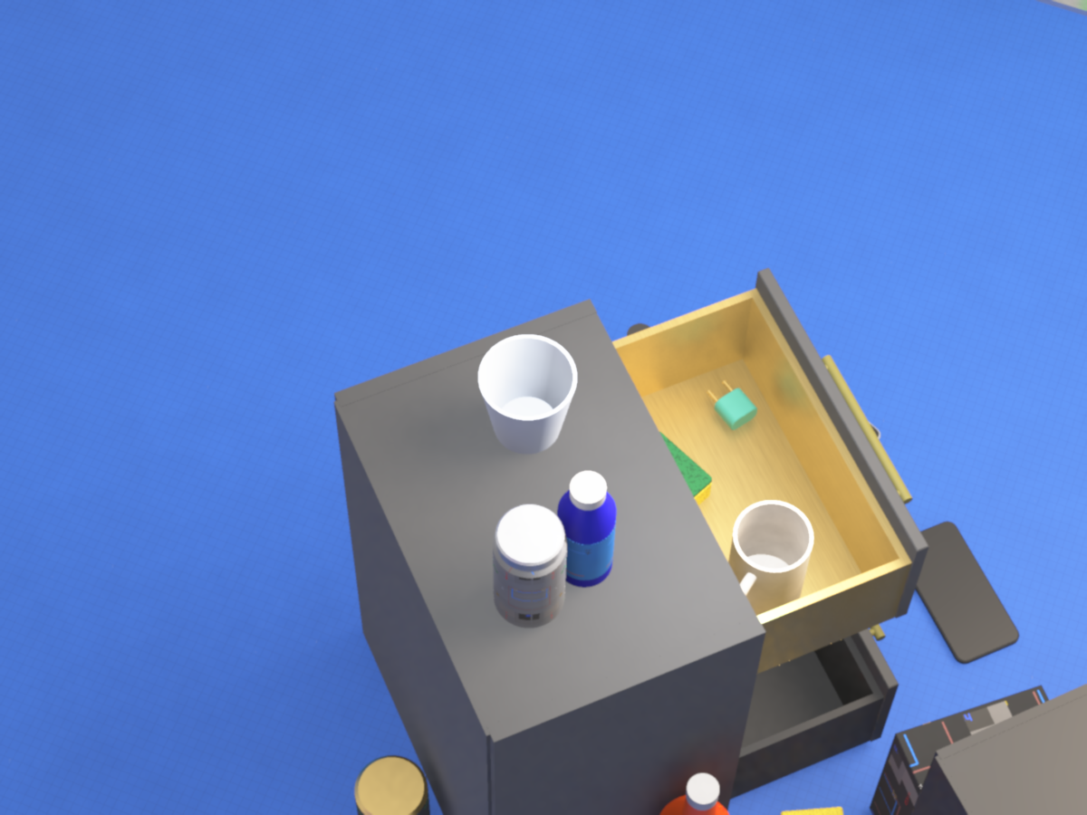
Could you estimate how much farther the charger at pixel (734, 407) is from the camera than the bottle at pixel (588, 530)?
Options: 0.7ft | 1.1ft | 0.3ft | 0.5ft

1.1ft

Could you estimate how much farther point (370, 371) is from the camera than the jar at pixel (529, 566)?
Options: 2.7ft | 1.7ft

2.7ft

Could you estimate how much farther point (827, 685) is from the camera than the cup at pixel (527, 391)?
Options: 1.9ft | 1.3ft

1.3ft

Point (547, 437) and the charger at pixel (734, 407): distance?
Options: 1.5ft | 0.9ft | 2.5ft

0.9ft

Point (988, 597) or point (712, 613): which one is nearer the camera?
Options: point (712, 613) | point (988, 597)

point (712, 613)

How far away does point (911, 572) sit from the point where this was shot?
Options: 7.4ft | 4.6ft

7.4ft

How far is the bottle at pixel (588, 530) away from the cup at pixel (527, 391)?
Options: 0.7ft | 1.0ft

0.7ft

